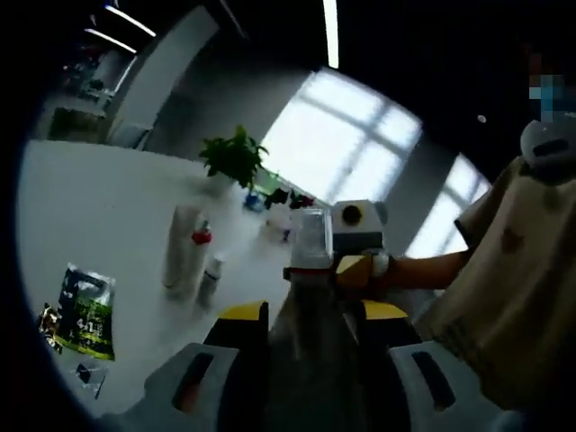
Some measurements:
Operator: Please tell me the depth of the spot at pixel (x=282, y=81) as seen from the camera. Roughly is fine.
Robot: 214cm
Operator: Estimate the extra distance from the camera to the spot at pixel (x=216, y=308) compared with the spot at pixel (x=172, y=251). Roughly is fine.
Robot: 9cm
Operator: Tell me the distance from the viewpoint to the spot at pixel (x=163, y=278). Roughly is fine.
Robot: 26cm
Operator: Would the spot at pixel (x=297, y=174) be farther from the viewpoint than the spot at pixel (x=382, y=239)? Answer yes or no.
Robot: yes
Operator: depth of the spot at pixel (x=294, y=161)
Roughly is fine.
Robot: 229cm
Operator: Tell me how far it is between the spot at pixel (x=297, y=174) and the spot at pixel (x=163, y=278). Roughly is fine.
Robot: 217cm
